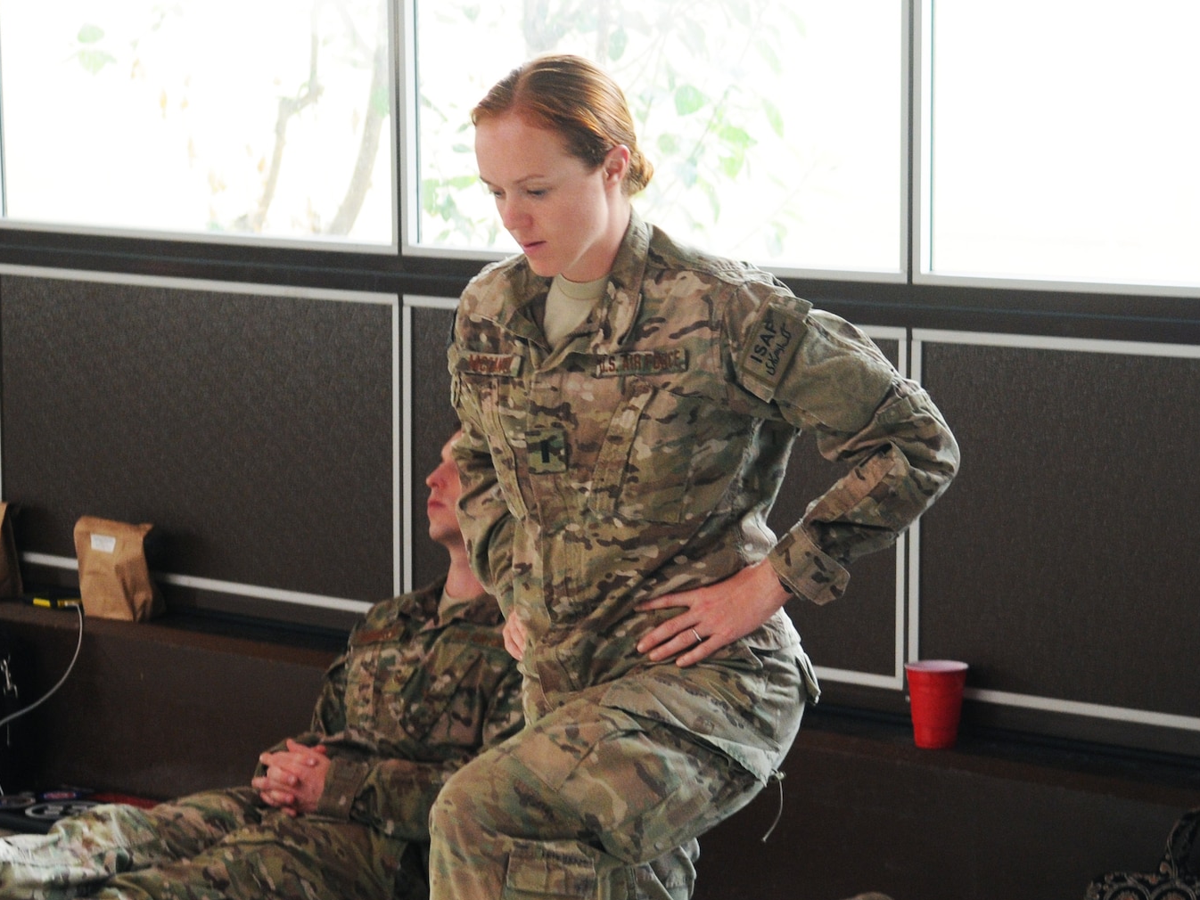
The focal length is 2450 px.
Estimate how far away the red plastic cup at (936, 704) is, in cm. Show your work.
Edge pixels: (936, 659), (936, 748)
Physical size ≈ 17.5 cm
Size in pixels = 748 − 659 = 89 px
Depth = focal length × physical size ÷ size in pixels = 2450 × 17.5 ÷ 89 = 481.7 cm
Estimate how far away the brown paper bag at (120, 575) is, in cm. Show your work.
Edge pixels: (116, 520), (116, 620)
Physical size ≈ 25.8 cm
Size in pixels = 620 − 520 = 100 px
Depth = focal length × physical size ÷ size in pixels = 2450 × 25.8 ÷ 100 = 632.1 cm
